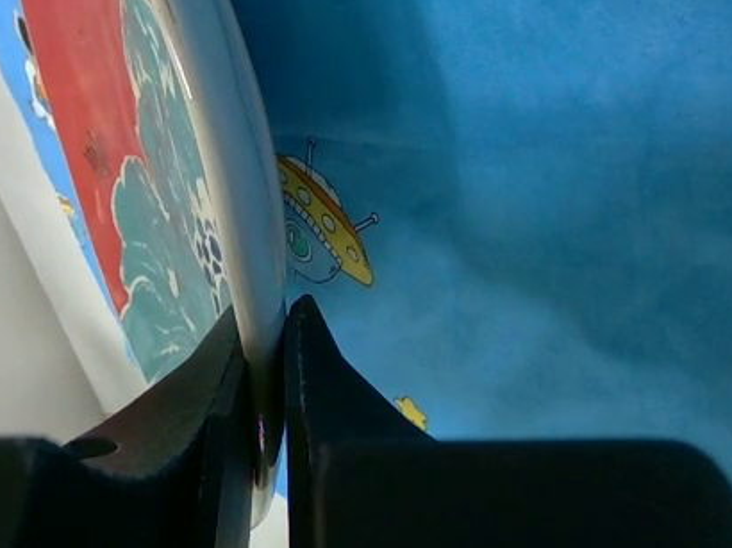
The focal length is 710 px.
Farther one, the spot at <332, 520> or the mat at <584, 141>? The mat at <584, 141>.
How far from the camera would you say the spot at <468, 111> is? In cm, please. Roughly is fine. ~12 centimeters.
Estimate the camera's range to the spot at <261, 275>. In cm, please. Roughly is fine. ~12 centimeters.
